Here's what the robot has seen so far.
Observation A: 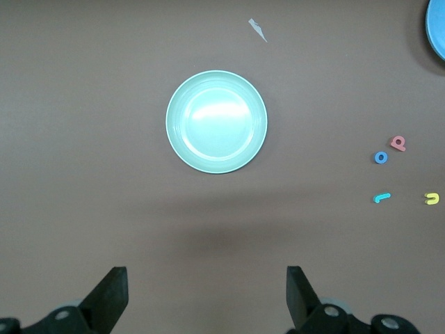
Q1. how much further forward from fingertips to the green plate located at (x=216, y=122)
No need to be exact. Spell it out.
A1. Three hundred ninety millimetres.

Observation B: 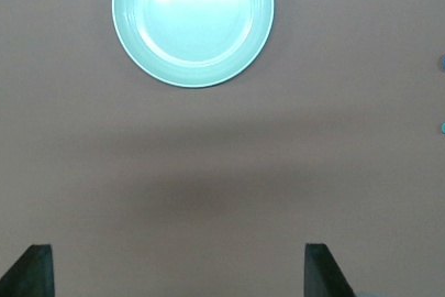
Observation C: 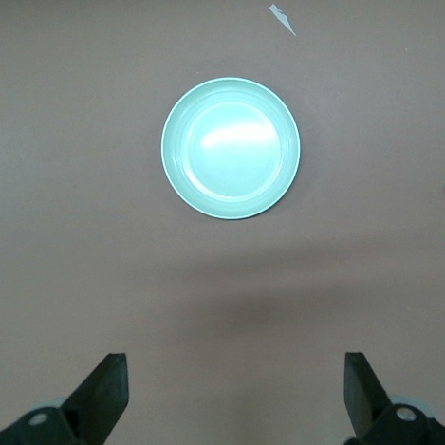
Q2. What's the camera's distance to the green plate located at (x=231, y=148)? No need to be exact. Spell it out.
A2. Five hundred forty millimetres.

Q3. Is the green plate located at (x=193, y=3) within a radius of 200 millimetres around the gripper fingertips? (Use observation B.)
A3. No.

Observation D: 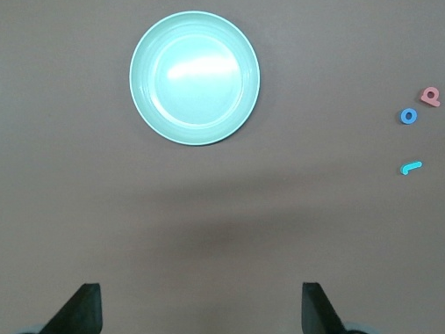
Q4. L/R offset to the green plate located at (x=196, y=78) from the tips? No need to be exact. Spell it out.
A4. Thirty-four millimetres to the left.

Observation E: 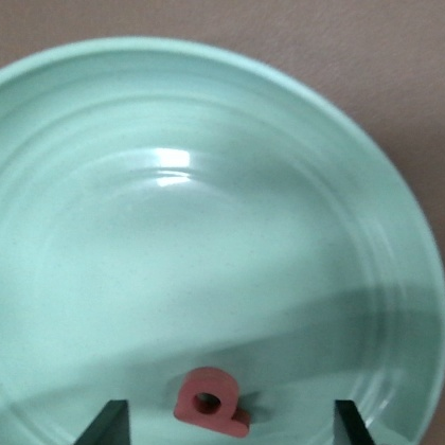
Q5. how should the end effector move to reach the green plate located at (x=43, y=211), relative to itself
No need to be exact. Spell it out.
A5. Sixty-eight millimetres to the left / eighty-one millimetres up / nine millimetres back.

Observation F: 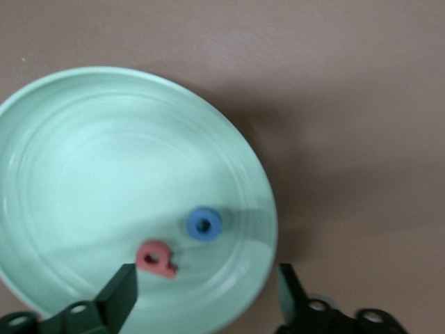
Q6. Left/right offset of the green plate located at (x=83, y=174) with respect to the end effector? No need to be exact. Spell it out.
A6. Eighty-six millimetres to the left.

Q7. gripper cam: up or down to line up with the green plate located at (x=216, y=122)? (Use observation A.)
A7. Up.

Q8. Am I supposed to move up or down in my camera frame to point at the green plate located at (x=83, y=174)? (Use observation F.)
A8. Up.

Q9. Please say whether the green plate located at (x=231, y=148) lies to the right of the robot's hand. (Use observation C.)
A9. No.

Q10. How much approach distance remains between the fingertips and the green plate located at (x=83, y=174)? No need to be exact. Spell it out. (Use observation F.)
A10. Twenty-four millimetres.

